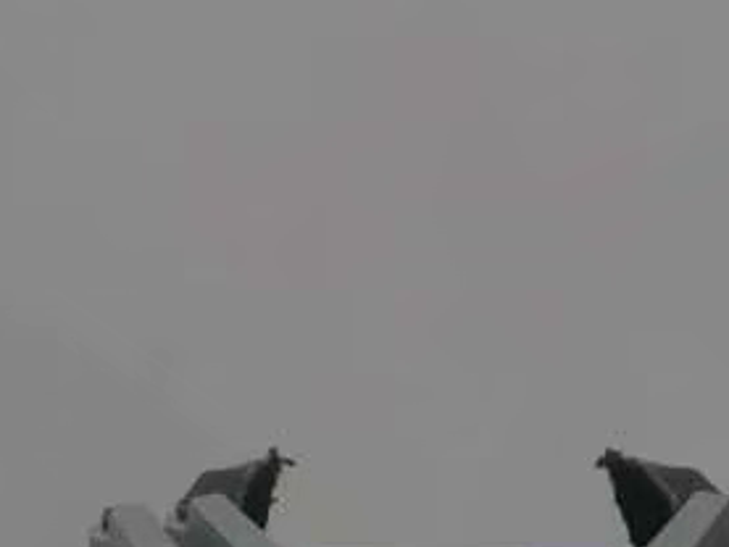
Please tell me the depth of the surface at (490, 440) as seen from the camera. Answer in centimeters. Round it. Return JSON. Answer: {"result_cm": 67}
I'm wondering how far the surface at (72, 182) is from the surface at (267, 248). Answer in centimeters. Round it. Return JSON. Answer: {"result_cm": 17}
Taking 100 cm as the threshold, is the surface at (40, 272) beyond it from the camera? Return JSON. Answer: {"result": false}
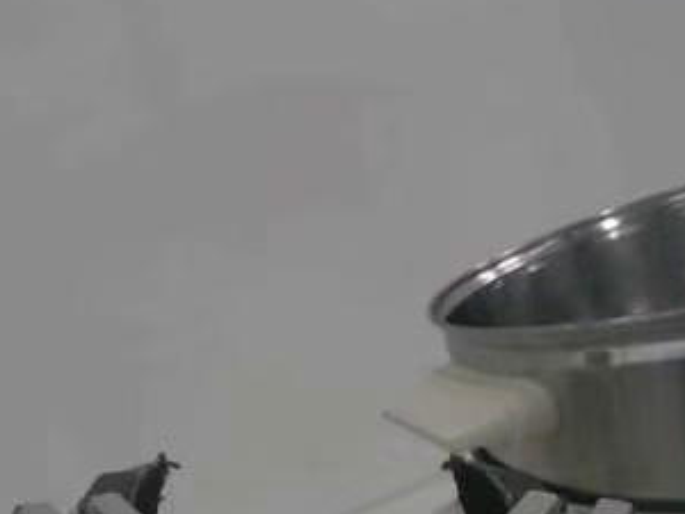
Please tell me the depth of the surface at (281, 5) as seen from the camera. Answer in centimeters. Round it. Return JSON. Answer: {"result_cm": 69}
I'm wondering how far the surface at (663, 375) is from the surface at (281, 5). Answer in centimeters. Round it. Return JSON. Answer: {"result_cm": 53}
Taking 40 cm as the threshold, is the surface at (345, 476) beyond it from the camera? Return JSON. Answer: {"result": true}
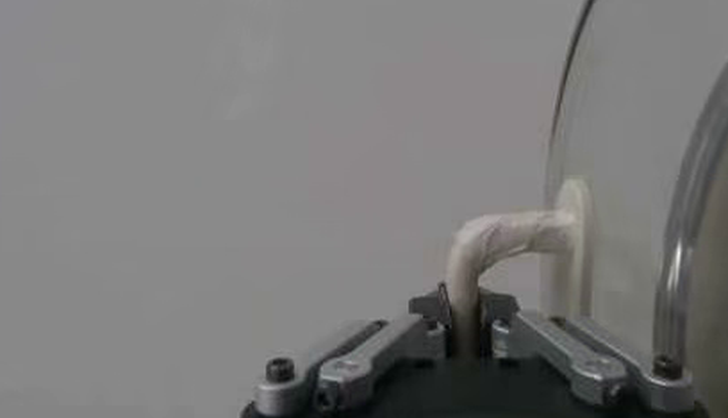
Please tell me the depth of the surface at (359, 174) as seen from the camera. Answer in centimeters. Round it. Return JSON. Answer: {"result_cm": 57}
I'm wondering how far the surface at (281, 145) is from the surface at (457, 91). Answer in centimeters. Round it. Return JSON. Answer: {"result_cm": 18}
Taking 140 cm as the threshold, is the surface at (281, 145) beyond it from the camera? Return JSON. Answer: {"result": false}
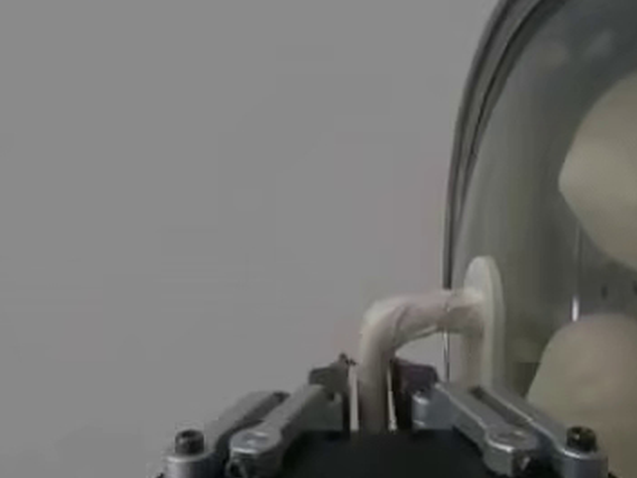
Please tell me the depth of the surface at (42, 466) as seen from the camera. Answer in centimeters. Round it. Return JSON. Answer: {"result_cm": 54}
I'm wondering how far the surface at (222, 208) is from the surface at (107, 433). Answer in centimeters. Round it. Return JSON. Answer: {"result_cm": 23}
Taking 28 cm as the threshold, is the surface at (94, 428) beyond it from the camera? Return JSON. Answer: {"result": true}
